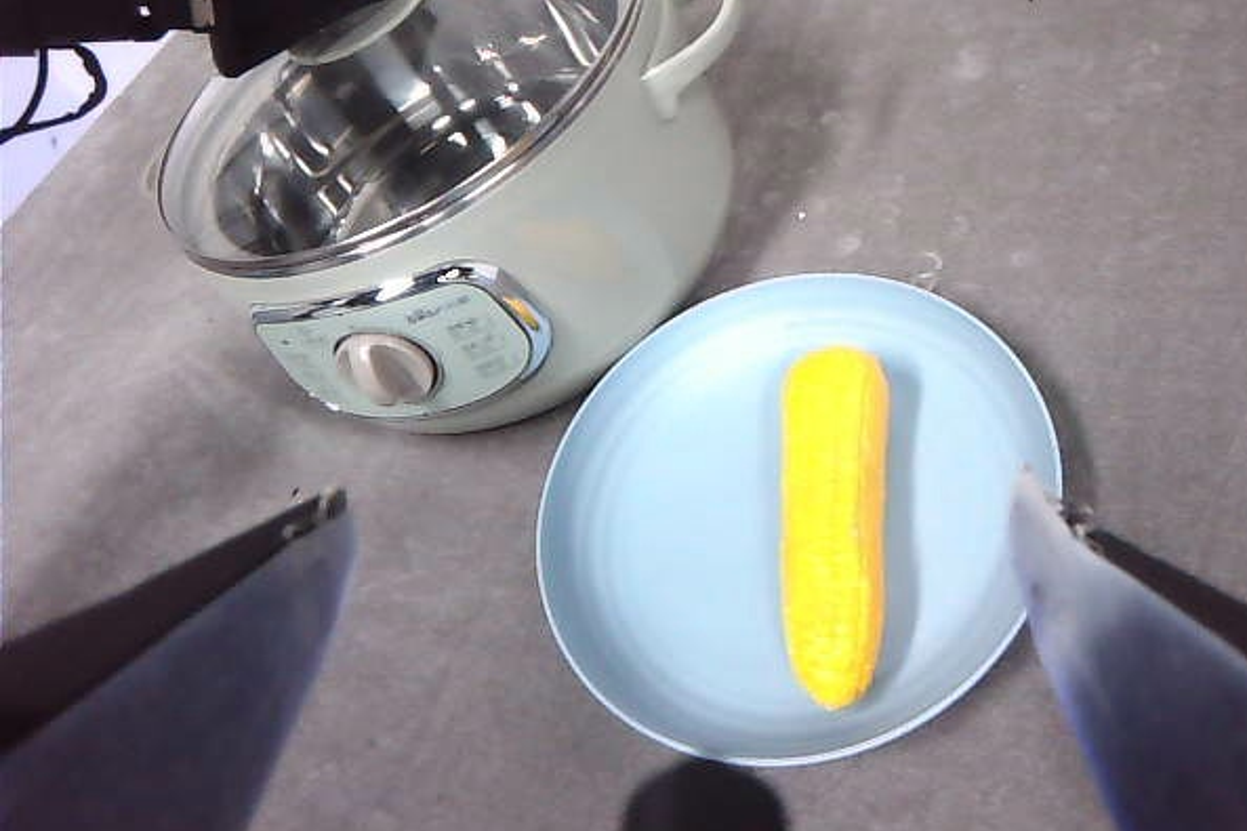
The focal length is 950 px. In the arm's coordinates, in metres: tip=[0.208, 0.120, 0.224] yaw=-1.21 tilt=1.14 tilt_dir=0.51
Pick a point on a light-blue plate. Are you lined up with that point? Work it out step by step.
Light-blue plate: at (655, 548)
Where the gripper would land if lowered vertically: below the image
Gap right in the image ≈ -0.082 m
Gap up in the image ≈ 0.123 m
Image right, in the arm's axes = (cos(yaw), sin(yaw)) = (cos(-1.21), sin(-1.21)) = (0.353, -0.936)
Image up, in the arm's axes = (-sin(yaw), cos(yaw)) = (0.936, 0.353)
Move = gap right · image right + gap up · image up = -0.082 · (0.353, -0.936) + 0.123 · (0.936, 0.353) = (0.086, 0.120) m
Goal = tip + move = (0.208, 0.120) + (0.086, 0.120) = (0.294, 0.240) m
Distance to move = √(0.086² + 0.120²) = 0.148 m
Lined up (within 0.02 m)? 0.148 ≥ 0.02, so no
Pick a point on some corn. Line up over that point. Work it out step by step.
Corn: at (835, 527)
Where the gripper would land if lowered vertically: below the image
Gap right in the image ≈ -0.003 m
Gap up in the image ≈ 0.099 m
Image right, in the arm's axes = (cos(yaw), sin(yaw)) = (cos(-1.21), sin(-1.21)) = (0.353, -0.936)
Image up, in the arm's axes = (-sin(yaw), cos(yaw)) = (0.936, 0.353)
Move = gap right · image right + gap up · image up = -0.003 · (0.353, -0.936) + 0.099 · (0.936, 0.353) = (0.092, 0.038) m
Goal = tip + move = (0.208, 0.120) + (0.092, 0.038) = (0.300, 0.158) m
Distance to move = √(0.092² + 0.038²) = 0.100 m
Lined up before the move (within 0.02 m)? 0.100 ≥ 0.02, so no
